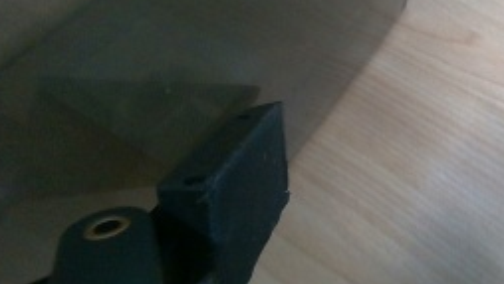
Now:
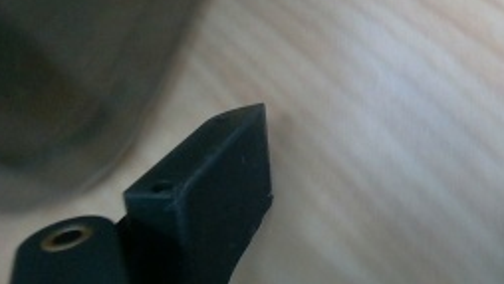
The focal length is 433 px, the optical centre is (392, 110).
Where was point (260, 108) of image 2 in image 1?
on the gripper
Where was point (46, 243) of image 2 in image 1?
on the gripper
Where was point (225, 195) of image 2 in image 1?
on the gripper
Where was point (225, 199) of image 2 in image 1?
on the gripper
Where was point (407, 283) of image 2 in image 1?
out of view
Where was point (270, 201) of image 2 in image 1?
on the gripper
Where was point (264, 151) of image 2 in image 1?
on the gripper
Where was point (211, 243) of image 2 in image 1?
on the gripper
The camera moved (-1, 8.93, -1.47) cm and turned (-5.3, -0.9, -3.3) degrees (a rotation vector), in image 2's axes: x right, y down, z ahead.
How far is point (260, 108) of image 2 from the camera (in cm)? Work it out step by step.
Match in image 1: it moves with the camera, so can't triangulate
Depth by eye ≈ 8.7 cm
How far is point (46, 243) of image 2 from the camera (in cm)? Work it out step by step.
Match in image 1: it moves with the camera, so can't triangulate
Depth by eye ≈ 5.6 cm
